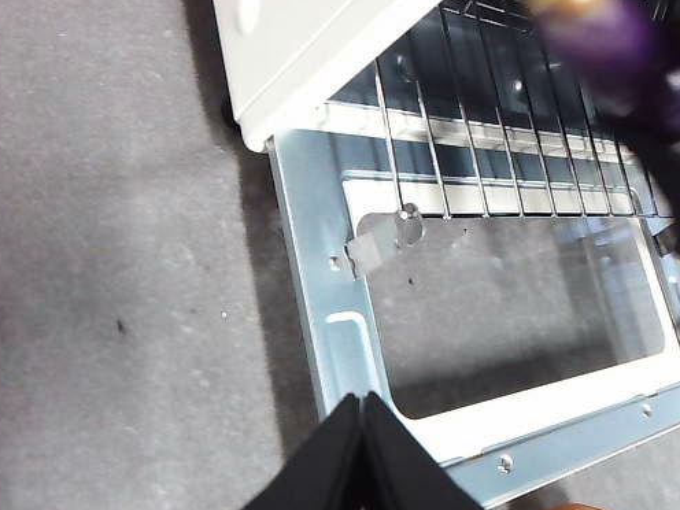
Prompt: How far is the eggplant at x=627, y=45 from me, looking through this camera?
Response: 257 mm

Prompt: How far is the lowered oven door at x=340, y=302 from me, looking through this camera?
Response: 242 mm

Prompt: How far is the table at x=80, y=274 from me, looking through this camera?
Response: 231 mm

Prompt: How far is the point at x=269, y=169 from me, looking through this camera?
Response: 292 mm

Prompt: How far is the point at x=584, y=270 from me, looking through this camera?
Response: 416 mm

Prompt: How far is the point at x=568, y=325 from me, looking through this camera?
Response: 389 mm

